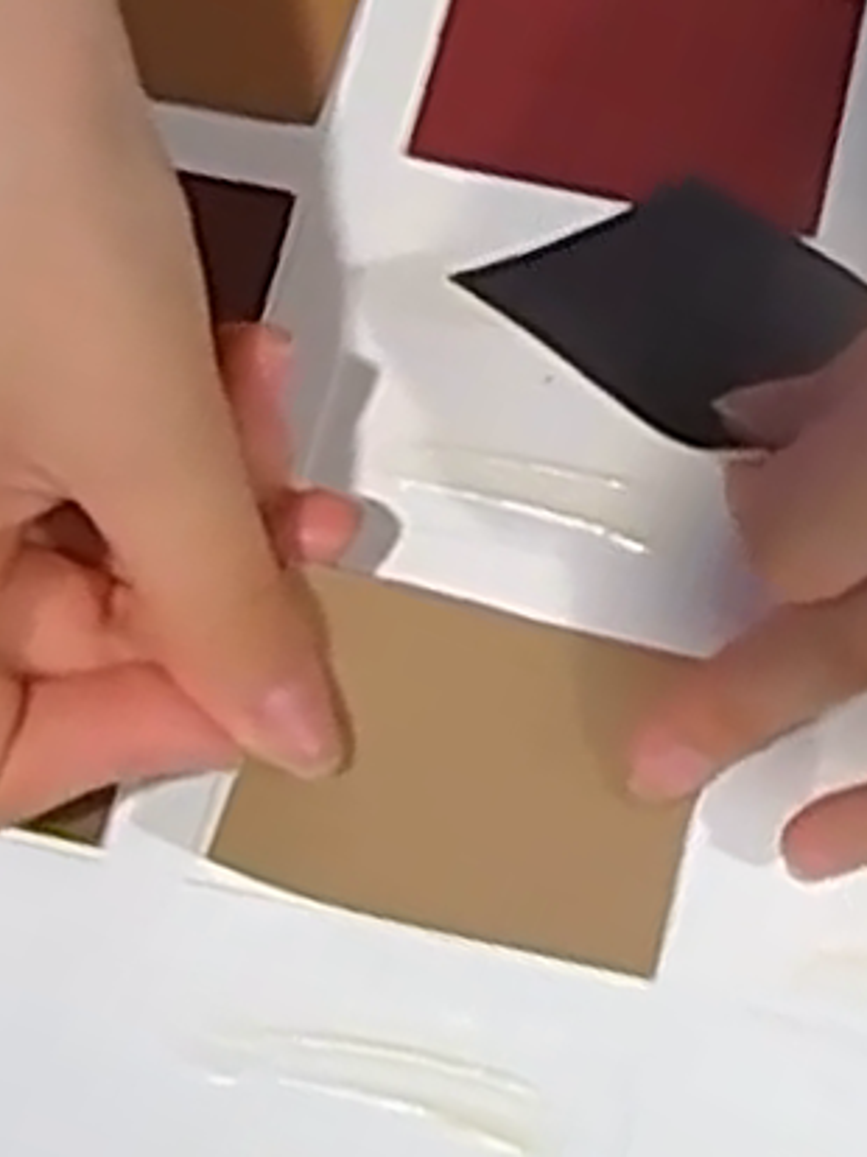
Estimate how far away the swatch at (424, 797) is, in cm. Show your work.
Edges: (235, 778), (674, 892)
Real size ≈ 6.7 cm
Size in the image = √((674 − 235)² + (892 − 778)²) = 454 px
Focal length ≈ 1910 px
Depth = focal length × real size / size in the image = 1910 × 6.7 / 454 = 28.2 cm
